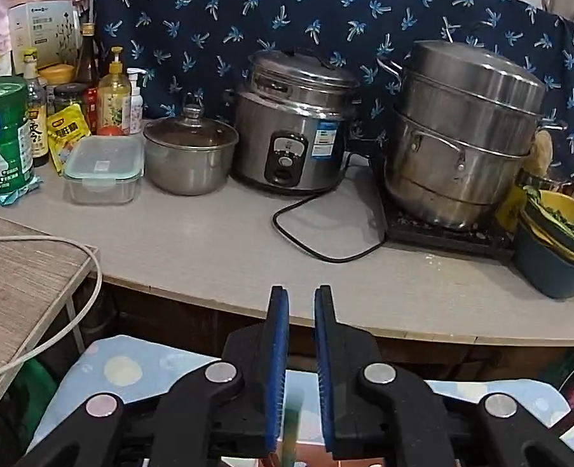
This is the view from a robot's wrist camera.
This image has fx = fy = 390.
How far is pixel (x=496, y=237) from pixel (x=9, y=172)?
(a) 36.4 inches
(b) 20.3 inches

(a) 36.4 inches

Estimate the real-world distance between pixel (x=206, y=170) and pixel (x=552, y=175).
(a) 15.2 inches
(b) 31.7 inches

(b) 31.7 inches

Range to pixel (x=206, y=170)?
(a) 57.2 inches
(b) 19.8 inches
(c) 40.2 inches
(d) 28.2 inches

(d) 28.2 inches

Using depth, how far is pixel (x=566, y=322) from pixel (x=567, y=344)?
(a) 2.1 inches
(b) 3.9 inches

(a) 2.1 inches

